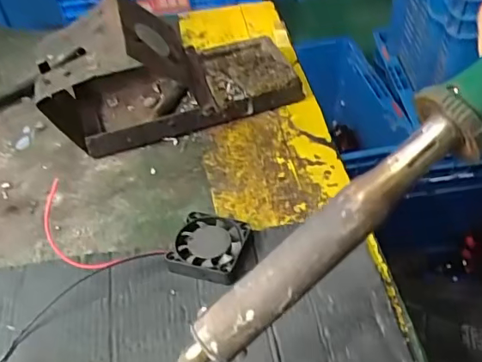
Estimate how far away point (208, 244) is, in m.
0.301
